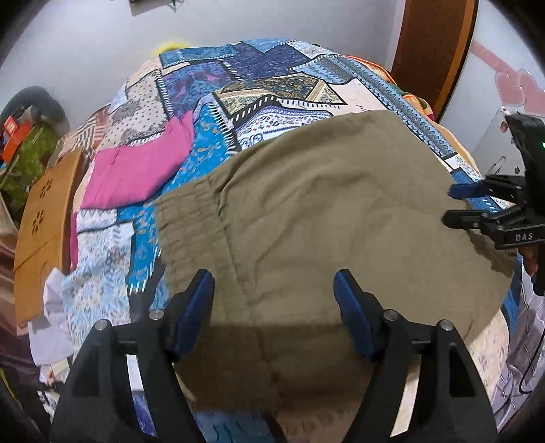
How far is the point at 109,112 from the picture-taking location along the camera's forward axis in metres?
0.420

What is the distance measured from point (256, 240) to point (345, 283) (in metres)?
0.059

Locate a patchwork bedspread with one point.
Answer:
(266, 78)

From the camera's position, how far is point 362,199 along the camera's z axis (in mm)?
154

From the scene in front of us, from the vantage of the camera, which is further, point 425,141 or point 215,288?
point 425,141

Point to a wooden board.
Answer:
[44,222]

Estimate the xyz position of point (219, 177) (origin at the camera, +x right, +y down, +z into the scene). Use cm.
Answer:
(-4.2, -3.3, 15.8)

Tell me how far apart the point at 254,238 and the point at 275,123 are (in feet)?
0.560

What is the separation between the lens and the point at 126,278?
0.215 meters

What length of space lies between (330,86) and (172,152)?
338 millimetres

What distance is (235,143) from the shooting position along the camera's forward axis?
0.226 m

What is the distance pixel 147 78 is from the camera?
1.372 ft

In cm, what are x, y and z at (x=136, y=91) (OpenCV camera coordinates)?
(-39.8, -36.9, 42.2)

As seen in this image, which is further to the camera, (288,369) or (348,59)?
(348,59)

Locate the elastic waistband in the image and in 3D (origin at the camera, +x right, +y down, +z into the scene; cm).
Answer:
[184, 222], at (-6.2, 0.2, 13.5)

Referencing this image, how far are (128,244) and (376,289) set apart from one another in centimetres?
30.5

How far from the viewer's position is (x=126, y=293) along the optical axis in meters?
0.204

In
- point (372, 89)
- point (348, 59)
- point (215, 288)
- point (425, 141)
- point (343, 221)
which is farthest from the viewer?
point (348, 59)

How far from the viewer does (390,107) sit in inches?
13.65

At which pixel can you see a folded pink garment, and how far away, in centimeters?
(143, 170), 30.3 centimeters

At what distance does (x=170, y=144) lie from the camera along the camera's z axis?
30.1 centimetres
